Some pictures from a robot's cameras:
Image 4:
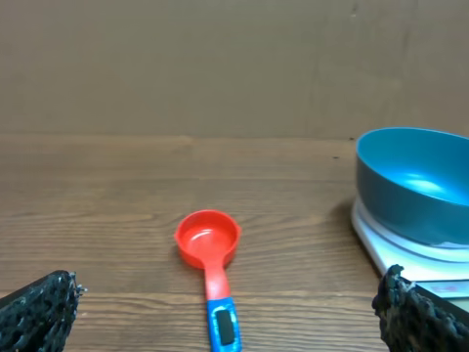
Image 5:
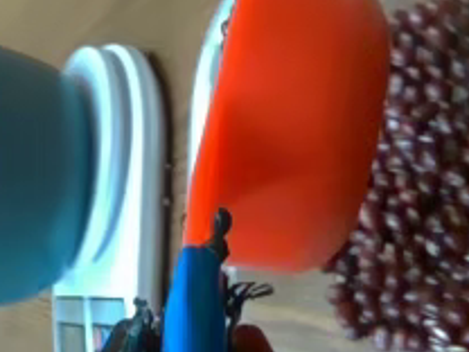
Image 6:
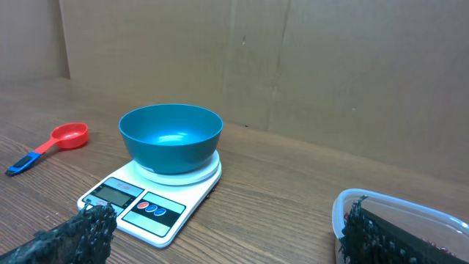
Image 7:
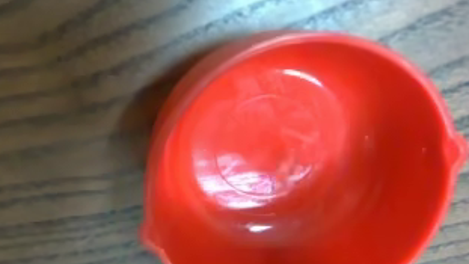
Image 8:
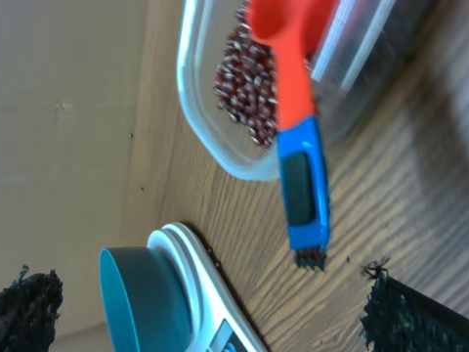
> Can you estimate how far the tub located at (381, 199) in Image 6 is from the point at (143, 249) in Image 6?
A straight line from the point at (143, 249) in Image 6 to the tub located at (381, 199) in Image 6 would be 309 millimeters long.
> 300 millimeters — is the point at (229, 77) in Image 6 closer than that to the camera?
no
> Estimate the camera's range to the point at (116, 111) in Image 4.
The z-distance from the camera to the point at (116, 111) in Image 4 is 584 millimeters.
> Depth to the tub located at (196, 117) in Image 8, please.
Measured from the camera, the tub located at (196, 117) in Image 8 is 203 millimeters away.
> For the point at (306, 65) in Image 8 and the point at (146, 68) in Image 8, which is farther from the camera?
Depth comparison of the point at (306, 65) in Image 8 and the point at (146, 68) in Image 8: the farther is the point at (146, 68) in Image 8.
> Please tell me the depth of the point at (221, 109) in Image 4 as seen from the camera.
Relative to the camera, the point at (221, 109) in Image 4 sits at a depth of 591 millimeters.
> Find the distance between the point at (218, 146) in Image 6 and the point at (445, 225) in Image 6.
The estimated distance from the point at (445, 225) in Image 6 to the point at (218, 146) in Image 6 is 400 millimeters.
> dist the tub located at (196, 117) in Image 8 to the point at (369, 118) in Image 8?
The real-world distance between the tub located at (196, 117) in Image 8 and the point at (369, 118) in Image 8 is approximately 103 millimeters.
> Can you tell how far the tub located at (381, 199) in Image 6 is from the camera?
The tub located at (381, 199) in Image 6 is at a depth of 310 millimeters.
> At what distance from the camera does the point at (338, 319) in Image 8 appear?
The depth of the point at (338, 319) in Image 8 is 222 millimeters.
